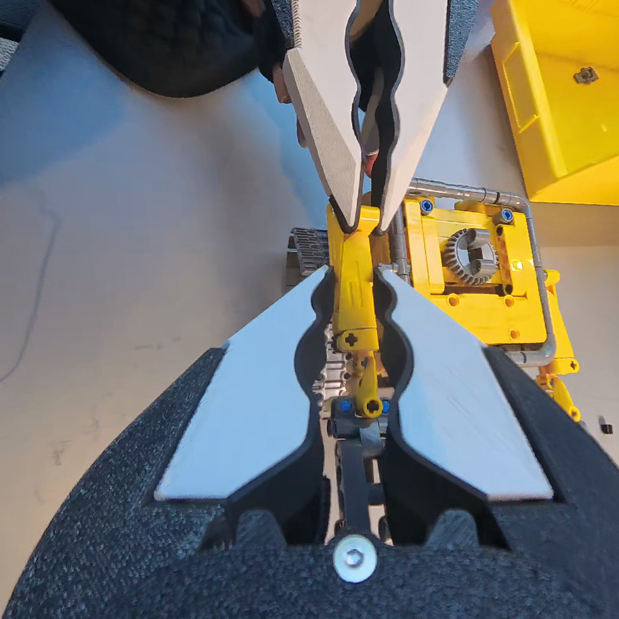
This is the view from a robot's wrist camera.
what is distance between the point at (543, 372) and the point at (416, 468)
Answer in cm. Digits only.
16.3
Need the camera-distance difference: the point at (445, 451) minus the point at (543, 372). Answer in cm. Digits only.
-12.3
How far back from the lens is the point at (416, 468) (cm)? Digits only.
6.8
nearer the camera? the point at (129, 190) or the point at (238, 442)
point at (238, 442)
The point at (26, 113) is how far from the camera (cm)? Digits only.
27.3
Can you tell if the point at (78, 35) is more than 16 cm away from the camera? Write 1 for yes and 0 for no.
1
